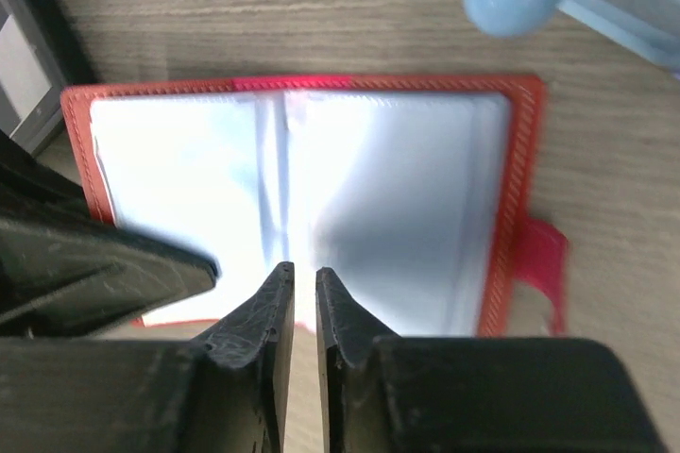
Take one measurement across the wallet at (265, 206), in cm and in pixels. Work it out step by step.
True size ≈ 15.1 cm
Edge pixels: (89, 207), (527, 205)
Size in the image = √((527 - 89)² + (207 - 205)²) = 438 px
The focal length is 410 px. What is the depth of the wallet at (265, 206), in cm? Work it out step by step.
Depth = focal length · true size / size in the image = 410 · 15.1 / 438 = 14.1 cm
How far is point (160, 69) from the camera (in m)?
0.177
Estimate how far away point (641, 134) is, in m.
0.105
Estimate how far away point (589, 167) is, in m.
0.113
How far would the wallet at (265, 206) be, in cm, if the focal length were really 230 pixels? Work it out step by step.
Depth = focal length · true size / size in the image = 230 · 15.1 / 438 = 7.9 cm
